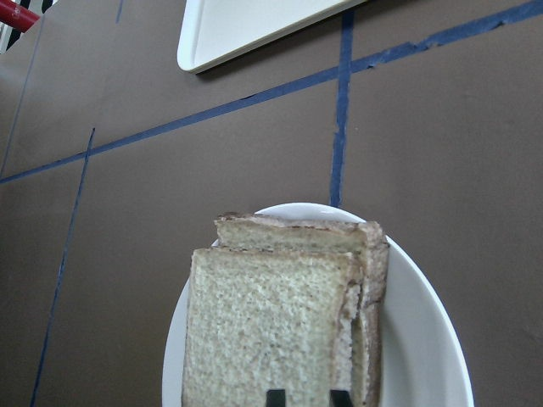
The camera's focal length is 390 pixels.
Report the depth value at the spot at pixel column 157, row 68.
0.473 m
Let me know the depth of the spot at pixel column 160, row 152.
0.420 m
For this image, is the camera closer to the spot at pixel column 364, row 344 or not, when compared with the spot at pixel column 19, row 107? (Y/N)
Y
